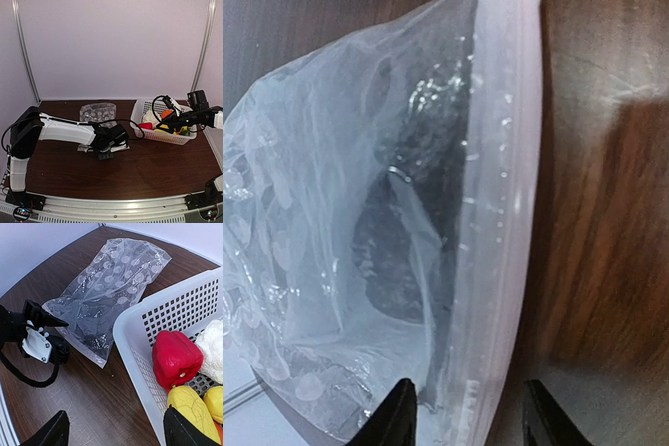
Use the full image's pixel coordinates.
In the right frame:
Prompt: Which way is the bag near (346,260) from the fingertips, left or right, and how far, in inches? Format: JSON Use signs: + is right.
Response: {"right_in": -2.0}

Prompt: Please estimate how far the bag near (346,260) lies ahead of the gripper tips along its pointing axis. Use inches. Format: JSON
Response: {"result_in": 1.7}

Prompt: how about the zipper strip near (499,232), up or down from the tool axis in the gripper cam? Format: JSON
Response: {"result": "up"}

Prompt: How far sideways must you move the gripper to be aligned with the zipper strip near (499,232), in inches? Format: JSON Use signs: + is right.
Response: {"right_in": 0.3}

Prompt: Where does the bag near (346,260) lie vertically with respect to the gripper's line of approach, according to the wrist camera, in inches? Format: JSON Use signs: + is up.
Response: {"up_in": 1.0}

